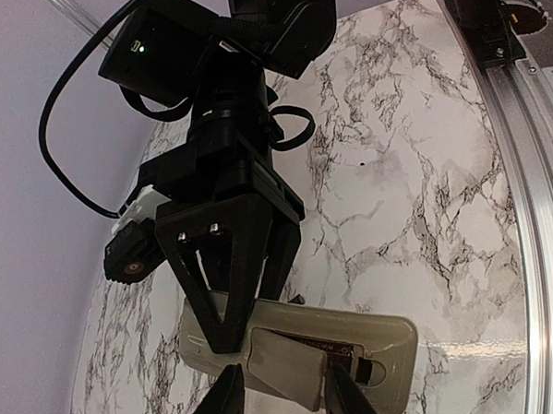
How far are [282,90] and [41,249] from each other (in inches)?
22.51

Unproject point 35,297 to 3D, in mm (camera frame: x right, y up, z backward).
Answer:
(-492, -179, -485)

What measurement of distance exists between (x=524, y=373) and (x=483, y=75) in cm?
32.3

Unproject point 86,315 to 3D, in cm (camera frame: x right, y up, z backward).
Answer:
(-42.0, -23.6, -57.0)

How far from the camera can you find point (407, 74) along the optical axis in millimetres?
365

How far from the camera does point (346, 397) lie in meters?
0.068

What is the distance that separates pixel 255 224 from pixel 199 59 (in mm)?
112

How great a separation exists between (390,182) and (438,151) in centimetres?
6.2

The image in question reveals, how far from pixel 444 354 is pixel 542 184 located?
0.175 m

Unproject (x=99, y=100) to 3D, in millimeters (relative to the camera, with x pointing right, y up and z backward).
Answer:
(-445, 272, -668)

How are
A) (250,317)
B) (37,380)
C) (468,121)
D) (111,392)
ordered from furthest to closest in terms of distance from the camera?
1. (37,380)
2. (111,392)
3. (468,121)
4. (250,317)

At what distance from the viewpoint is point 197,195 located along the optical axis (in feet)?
0.522

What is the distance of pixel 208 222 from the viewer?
154mm

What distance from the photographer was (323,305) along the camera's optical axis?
0.939 feet

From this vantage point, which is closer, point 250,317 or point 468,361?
point 250,317

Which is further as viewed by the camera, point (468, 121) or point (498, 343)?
point (468, 121)

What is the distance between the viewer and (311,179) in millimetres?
372

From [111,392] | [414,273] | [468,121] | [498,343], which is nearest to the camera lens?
[498,343]

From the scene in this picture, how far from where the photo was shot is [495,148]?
254 millimetres

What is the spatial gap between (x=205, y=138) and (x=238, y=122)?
1.69 inches

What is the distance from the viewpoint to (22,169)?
0.500 meters

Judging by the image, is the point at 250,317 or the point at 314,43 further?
the point at 314,43

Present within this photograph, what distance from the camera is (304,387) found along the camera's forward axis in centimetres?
12.2
